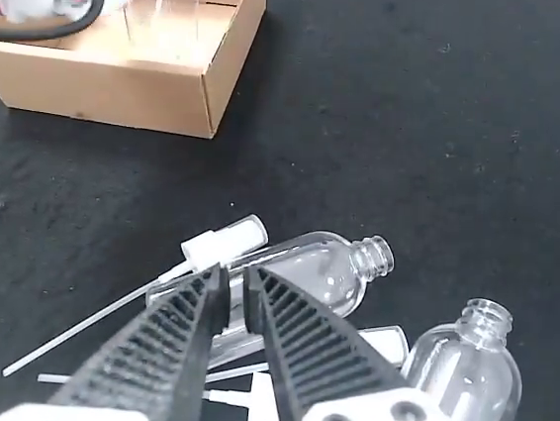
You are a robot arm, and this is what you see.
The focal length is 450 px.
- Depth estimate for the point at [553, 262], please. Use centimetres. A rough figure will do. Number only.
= 23
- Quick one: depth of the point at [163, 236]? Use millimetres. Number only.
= 241
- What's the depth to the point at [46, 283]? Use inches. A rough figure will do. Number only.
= 9
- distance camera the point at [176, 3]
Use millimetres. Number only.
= 344
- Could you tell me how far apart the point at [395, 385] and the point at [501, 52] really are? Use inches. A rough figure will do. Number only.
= 12
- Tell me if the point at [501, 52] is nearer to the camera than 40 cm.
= Yes.
